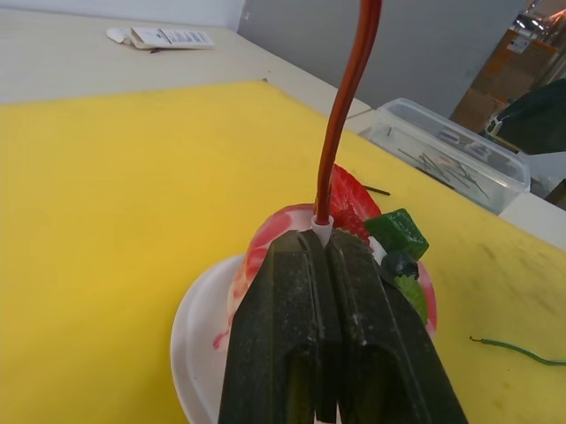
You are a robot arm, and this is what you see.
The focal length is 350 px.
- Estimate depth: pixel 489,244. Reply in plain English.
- That's 341 mm.
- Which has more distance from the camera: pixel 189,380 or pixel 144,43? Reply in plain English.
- pixel 144,43
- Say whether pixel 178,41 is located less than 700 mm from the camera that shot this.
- Yes.
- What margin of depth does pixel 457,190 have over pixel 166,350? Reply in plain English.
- Around 268 mm, I think.
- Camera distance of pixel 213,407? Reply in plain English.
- 135 mm from the camera.
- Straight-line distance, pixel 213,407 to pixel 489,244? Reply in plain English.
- Straight line: 311 mm.
